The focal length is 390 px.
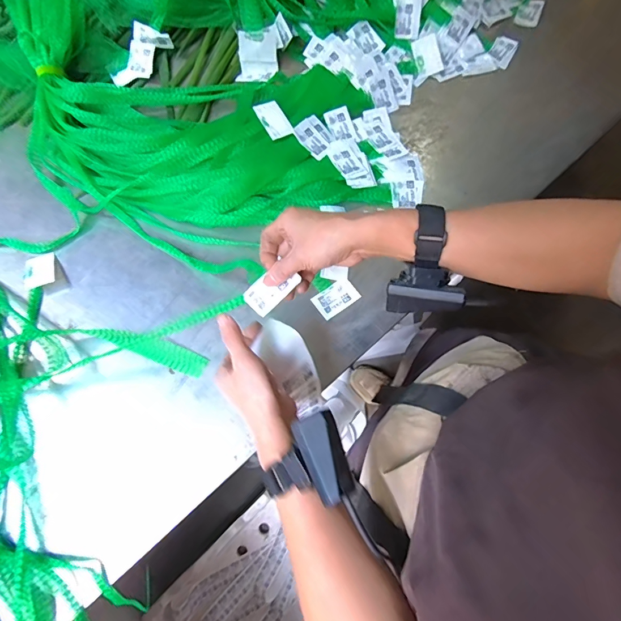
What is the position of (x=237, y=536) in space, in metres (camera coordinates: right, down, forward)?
(-0.223, 0.688, 1.198)

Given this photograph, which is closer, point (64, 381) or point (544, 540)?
point (544, 540)

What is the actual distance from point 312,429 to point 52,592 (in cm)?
38.7

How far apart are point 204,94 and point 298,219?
1.249 feet

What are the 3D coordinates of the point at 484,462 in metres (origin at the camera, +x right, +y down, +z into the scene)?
(0.118, 0.103, 0.268)

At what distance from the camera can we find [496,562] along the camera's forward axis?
0.695ft

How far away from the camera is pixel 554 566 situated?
0.19m

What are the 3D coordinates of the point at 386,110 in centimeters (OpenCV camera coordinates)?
(12.2, -32.1, 63.2)

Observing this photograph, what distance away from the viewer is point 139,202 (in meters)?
0.57

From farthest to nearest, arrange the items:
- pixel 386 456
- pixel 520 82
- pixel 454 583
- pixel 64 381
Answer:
pixel 520 82 > pixel 64 381 > pixel 386 456 > pixel 454 583

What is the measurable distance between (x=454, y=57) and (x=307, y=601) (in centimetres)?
78.6

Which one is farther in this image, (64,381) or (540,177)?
(540,177)

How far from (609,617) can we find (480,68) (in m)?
0.76

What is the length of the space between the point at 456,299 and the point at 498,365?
11.6 centimetres

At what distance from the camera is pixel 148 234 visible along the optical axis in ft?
1.90

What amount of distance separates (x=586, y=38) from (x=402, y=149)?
44.3cm

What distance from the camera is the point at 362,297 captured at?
0.55m

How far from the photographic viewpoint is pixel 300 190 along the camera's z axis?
1.871 feet

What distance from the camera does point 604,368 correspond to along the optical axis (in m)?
0.23

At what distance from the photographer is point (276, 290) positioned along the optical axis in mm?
418

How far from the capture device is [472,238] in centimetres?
33.7

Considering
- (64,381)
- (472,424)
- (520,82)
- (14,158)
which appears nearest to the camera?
(472,424)

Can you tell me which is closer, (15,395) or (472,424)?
(472,424)
